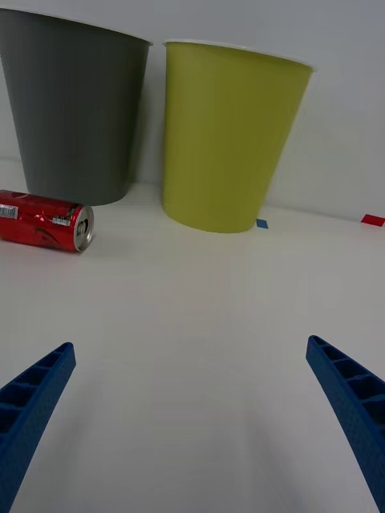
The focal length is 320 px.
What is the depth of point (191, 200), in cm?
44.9
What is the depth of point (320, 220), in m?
0.60
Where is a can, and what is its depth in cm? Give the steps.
Location: (40, 220)
Endpoints: (41, 246), (49, 198)
Apparent span = sqrt((49 - 41)^2 + (246 - 198)^2) = 49 px
True span: about 5.4 cm
Depth = focal length * true span / apparent span = 320 * 5.4 / 49 = 35.3 cm
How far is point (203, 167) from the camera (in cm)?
41.9
